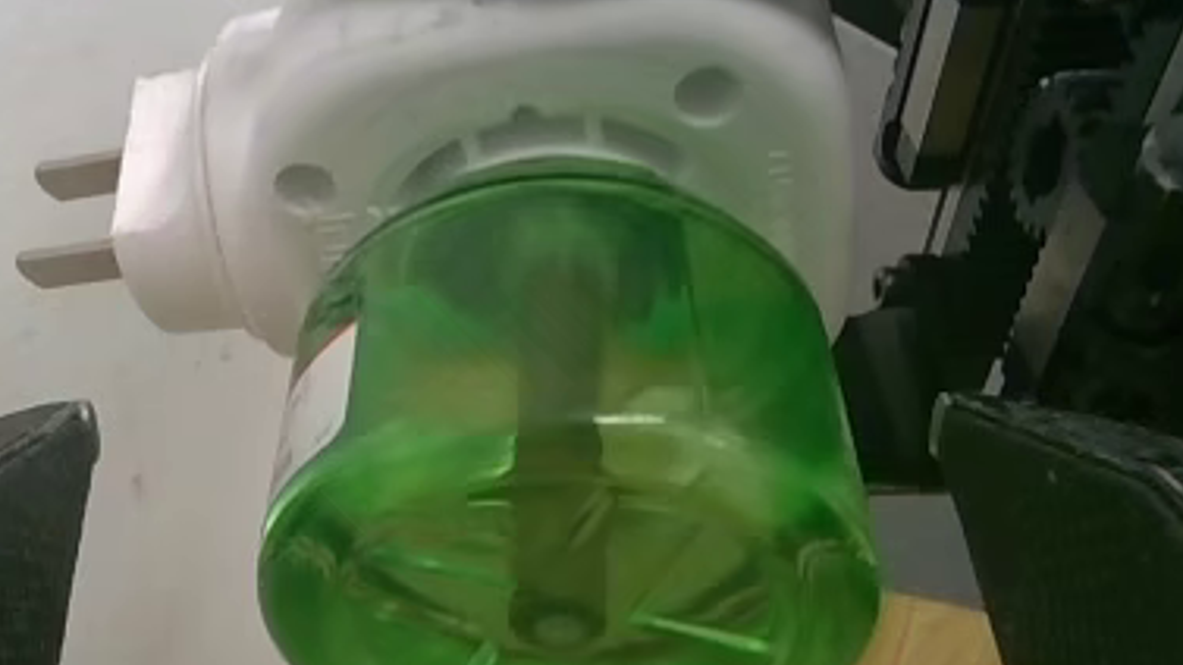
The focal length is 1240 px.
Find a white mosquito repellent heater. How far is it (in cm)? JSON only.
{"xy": [481, 89], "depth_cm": 9.9}
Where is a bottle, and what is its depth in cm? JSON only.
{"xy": [560, 525], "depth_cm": 8.9}
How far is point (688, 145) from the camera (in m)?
0.101
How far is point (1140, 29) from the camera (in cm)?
10.1
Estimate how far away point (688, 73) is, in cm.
9.8
